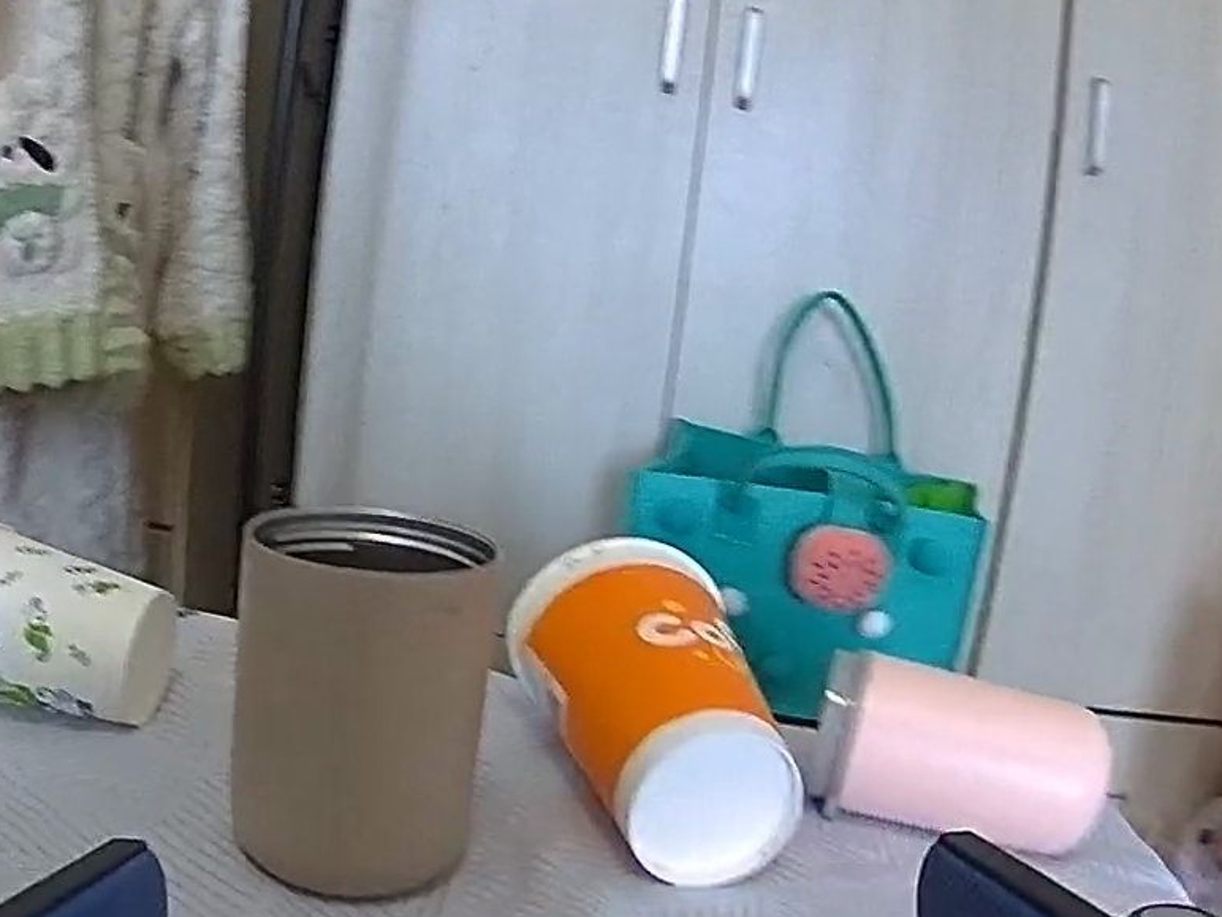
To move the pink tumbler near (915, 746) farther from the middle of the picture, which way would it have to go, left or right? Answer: right
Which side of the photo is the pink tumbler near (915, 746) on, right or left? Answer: right
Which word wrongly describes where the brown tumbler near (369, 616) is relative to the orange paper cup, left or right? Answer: right
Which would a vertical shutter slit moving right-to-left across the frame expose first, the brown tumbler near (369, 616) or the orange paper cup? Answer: the orange paper cup
